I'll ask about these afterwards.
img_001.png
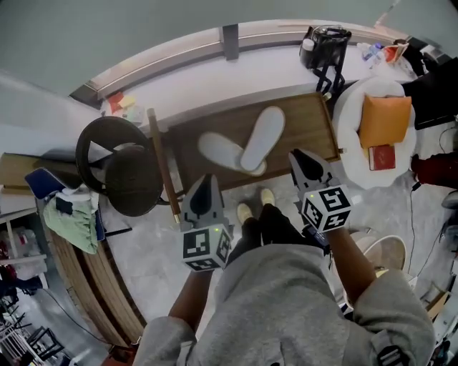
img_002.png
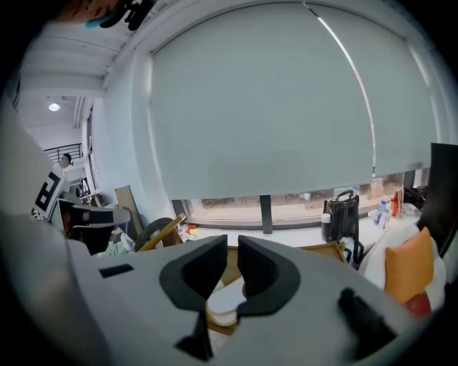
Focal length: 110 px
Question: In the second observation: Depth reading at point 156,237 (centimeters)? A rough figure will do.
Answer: 36

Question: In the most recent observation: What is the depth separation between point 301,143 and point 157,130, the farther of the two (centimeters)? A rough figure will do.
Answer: 29

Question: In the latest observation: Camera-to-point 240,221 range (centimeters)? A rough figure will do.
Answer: 100

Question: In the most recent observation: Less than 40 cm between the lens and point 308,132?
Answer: nope

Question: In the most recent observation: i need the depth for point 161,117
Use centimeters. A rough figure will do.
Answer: 80

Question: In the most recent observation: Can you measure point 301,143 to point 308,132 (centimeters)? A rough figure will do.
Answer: 8

